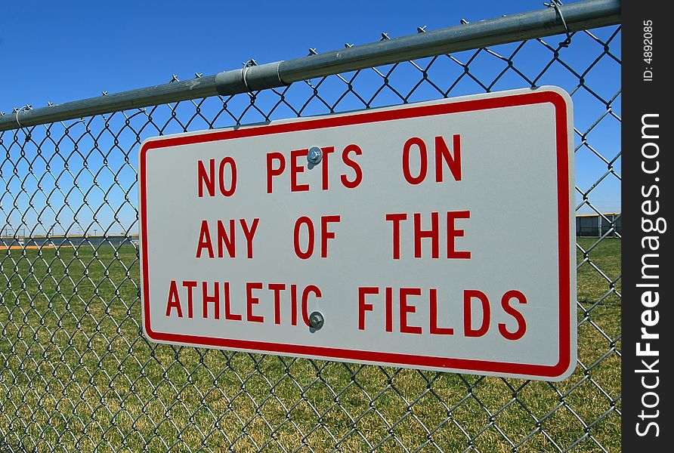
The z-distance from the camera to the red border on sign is 1114 mm.
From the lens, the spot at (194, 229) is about 1246 mm away.
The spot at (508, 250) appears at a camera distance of 1039 mm.
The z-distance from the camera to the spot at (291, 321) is 1166 mm.
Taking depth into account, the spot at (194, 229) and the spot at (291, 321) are 204 mm apart.
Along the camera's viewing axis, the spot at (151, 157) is 1298 mm out.
